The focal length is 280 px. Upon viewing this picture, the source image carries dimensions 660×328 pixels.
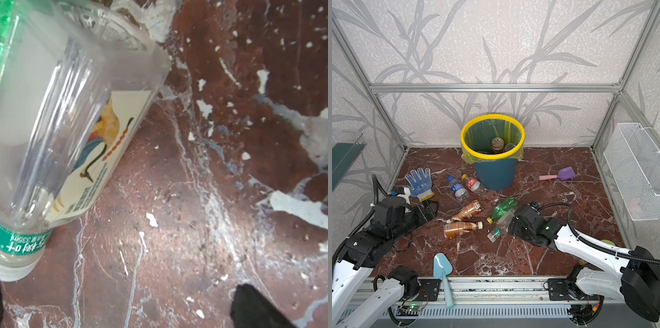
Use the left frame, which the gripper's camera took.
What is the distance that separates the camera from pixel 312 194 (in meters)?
0.143

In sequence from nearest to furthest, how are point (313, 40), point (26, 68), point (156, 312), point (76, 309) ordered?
point (26, 68) < point (313, 40) < point (156, 312) < point (76, 309)

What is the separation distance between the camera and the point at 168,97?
151 mm

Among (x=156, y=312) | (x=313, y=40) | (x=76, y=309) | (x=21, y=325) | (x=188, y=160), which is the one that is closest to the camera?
(x=313, y=40)

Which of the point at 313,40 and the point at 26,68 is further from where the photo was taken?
the point at 313,40

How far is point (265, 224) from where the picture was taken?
0.498 feet

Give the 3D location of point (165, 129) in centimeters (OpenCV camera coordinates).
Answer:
(0.0, -1.8, 15.5)

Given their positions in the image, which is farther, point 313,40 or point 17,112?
point 313,40

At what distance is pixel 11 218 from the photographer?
0.124m

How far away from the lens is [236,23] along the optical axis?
135 mm

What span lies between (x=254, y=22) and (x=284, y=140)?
0.053 m

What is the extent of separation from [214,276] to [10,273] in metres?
0.123

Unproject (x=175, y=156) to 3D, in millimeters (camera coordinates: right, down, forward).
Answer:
(5, -4, 157)

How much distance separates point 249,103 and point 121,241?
0.349 ft

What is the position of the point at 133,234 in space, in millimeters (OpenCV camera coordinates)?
(-20, 40, 176)

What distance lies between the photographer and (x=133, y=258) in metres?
0.179

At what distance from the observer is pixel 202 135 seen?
15.1 centimetres

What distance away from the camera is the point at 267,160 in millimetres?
145

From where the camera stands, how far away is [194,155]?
0.154 metres

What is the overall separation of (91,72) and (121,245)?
11.9 cm

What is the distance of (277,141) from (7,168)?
0.125m

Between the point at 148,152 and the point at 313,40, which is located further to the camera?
the point at 148,152

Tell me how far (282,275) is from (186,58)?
0.365 feet
